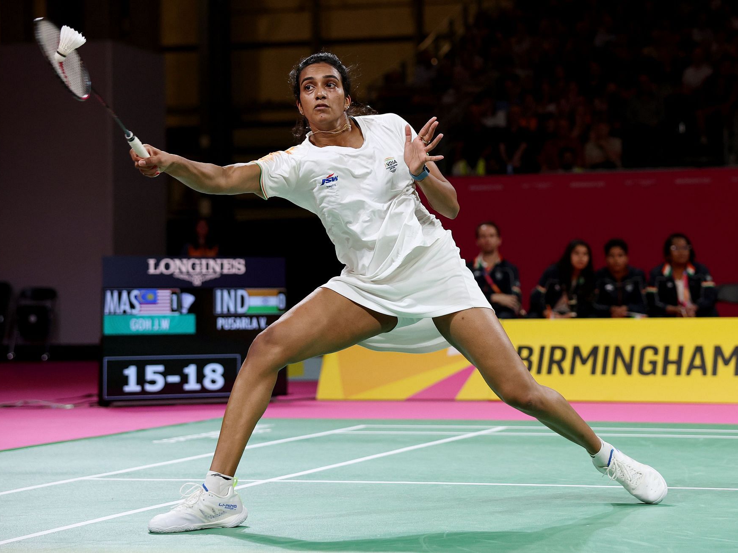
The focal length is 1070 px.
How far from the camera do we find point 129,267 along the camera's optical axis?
10156 mm

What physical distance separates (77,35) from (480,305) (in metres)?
1.93

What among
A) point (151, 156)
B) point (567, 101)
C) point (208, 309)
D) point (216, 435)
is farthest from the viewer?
point (567, 101)

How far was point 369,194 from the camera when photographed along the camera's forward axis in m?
4.41

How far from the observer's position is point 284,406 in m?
10.3

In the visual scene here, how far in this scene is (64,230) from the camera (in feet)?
55.5

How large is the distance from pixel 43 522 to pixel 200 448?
2.58 m

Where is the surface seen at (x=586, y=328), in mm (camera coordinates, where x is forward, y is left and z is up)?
(10283, -2087, -499)

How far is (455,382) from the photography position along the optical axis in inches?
413

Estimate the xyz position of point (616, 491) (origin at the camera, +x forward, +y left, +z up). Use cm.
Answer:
(520, -120, -104)

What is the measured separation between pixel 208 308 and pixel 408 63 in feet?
38.2

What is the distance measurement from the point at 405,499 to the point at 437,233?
1.33 meters

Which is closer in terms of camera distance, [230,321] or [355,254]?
[355,254]

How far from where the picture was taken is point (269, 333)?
14.3 feet

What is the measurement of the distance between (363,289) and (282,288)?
20.7 feet

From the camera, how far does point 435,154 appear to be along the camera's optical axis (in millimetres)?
15658

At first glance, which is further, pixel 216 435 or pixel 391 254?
pixel 216 435

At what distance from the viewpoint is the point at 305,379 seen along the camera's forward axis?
44.2 ft

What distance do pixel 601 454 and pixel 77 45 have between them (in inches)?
108

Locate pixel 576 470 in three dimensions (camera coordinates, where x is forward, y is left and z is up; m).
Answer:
(5.91, -1.15, -1.07)

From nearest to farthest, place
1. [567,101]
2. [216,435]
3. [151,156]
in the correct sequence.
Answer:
[151,156] < [216,435] < [567,101]

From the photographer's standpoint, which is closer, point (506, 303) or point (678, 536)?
point (678, 536)

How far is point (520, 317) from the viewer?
11.0 m
